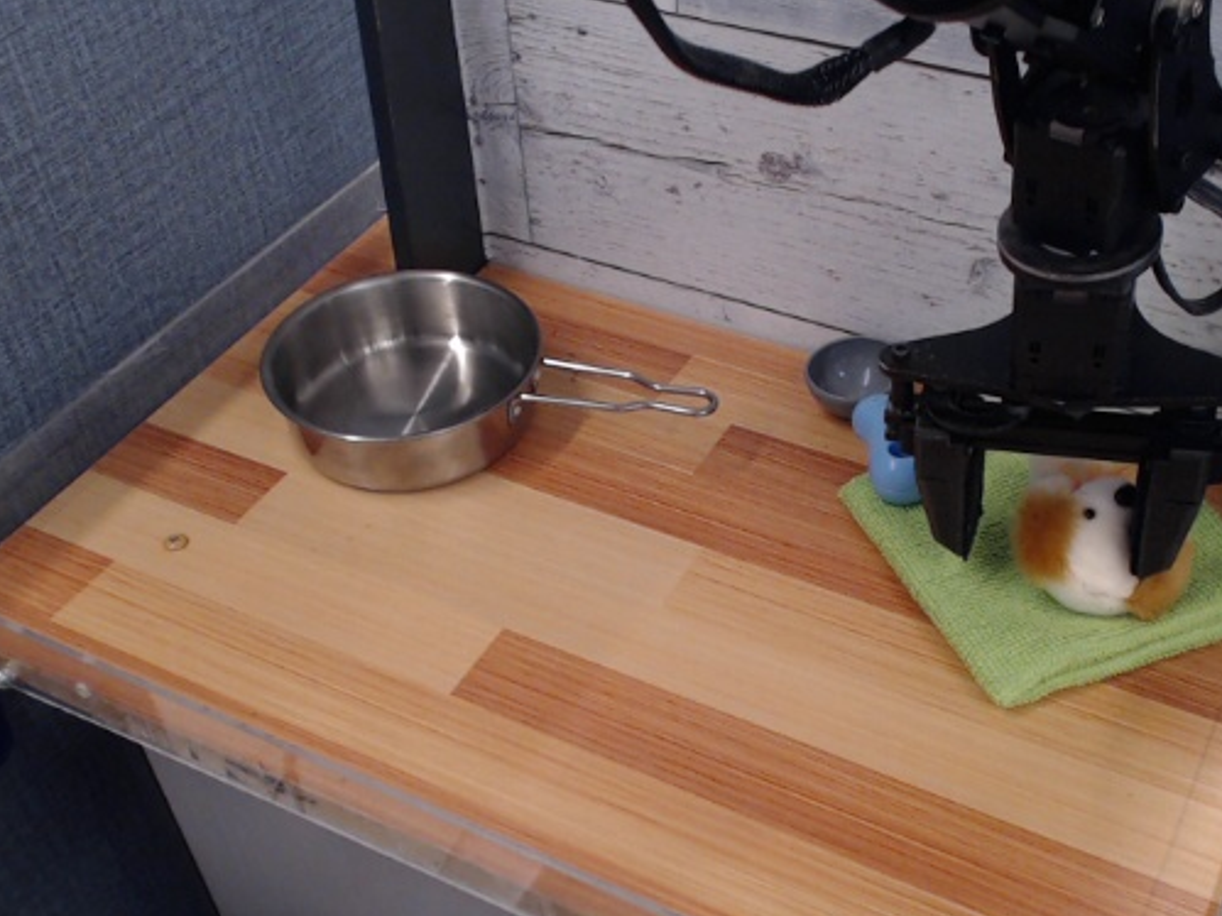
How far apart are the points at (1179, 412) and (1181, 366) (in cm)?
1.7
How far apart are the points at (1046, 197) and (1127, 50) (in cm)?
5.2
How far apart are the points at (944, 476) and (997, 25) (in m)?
0.149
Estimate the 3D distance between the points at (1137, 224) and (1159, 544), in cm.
10.2
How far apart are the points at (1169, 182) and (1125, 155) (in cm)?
1.5
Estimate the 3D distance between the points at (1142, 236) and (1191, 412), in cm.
5.9
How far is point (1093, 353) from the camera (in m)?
0.385
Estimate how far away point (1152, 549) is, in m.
0.426
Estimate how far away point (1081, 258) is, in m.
0.363
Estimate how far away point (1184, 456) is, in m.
0.398
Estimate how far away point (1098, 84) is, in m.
0.353
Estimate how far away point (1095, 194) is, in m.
0.349
